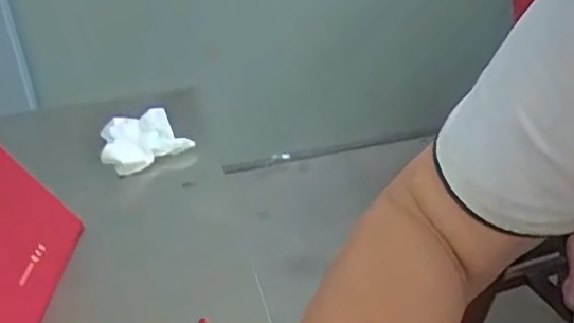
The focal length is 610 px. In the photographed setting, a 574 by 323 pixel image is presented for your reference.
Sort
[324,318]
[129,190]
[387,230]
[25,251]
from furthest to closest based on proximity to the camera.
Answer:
[129,190]
[25,251]
[387,230]
[324,318]

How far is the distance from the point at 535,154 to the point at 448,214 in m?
0.058

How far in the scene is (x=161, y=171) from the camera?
567 millimetres

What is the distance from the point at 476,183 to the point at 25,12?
64.5cm

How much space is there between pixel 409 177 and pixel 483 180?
0.151 feet

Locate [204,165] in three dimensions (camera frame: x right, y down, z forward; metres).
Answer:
(-0.077, 0.004, 0.579)

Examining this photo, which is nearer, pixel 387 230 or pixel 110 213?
pixel 387 230

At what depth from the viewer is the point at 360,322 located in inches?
10.66

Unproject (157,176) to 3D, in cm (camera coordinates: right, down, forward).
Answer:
(-11.9, 1.4, 56.3)

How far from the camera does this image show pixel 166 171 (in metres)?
0.569

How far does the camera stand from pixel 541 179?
0.930ft

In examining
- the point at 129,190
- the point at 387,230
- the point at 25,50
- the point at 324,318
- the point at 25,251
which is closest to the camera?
the point at 324,318

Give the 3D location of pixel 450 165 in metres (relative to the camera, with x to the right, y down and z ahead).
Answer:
(0.084, 0.002, 0.313)

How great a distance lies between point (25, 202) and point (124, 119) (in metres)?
0.165

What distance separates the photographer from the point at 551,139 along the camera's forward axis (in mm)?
274

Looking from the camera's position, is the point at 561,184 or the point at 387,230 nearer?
the point at 561,184

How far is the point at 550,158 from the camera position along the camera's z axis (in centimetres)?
27.8

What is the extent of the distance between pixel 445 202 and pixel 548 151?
0.062 meters

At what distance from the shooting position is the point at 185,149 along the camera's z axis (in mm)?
585

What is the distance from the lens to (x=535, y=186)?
0.938 ft

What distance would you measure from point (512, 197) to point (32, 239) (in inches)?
14.65

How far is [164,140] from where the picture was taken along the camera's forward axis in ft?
1.953

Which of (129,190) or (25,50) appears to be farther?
(25,50)
